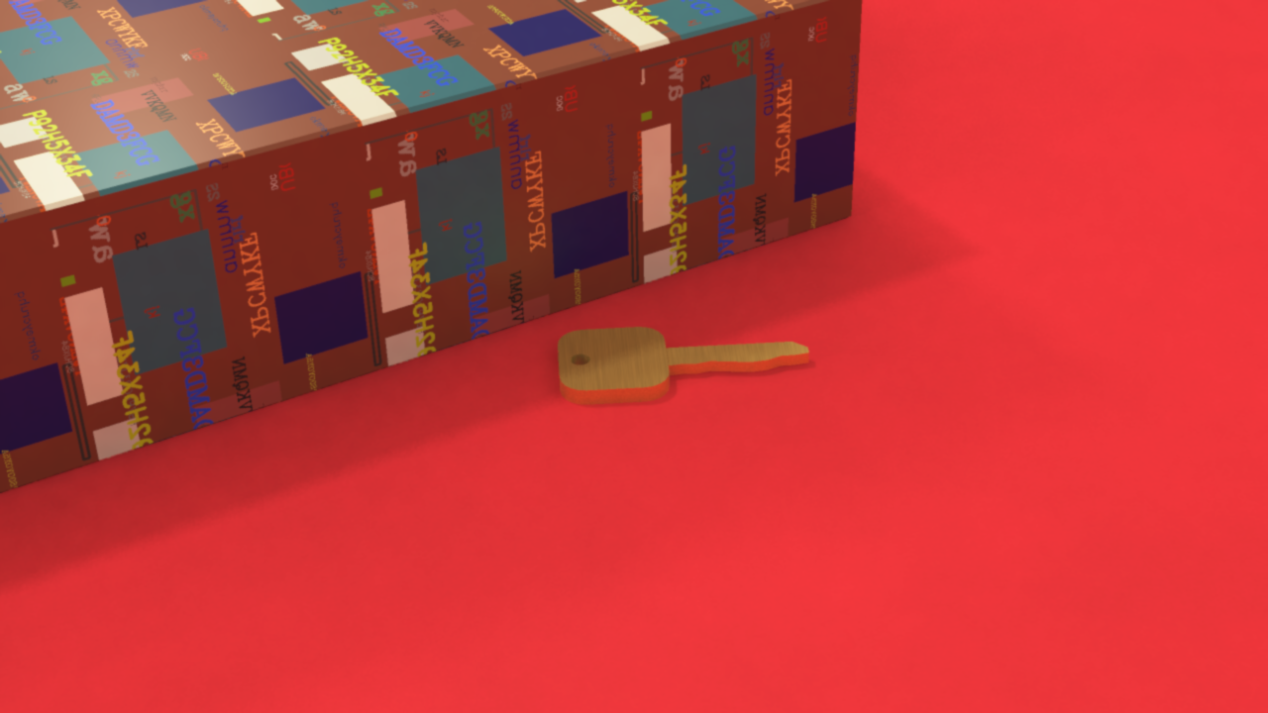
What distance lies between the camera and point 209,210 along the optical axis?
370mm

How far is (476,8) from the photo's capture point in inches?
16.54

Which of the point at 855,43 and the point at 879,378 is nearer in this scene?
the point at 879,378

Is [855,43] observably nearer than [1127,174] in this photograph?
Yes

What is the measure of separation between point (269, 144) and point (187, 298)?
0.03m

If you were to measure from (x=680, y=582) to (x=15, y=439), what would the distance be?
0.13m

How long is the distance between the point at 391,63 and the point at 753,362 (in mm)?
95

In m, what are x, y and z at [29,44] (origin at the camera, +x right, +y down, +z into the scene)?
(-0.126, -0.065, 0.409)

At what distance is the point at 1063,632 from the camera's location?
339 millimetres

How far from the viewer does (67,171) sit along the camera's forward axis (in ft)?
1.19

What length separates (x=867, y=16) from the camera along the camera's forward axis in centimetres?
55.0

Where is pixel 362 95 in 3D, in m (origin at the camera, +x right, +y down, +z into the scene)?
(-0.053, -0.051, 0.387)

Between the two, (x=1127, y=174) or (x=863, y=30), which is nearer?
(x=1127, y=174)

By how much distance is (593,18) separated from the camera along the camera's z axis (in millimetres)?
415

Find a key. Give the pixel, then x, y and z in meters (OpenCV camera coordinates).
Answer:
(651, 363), at (0.004, 0.002, 0.403)

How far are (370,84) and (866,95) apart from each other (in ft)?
0.54

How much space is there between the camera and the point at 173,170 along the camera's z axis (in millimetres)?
363

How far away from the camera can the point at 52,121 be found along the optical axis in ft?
1.25
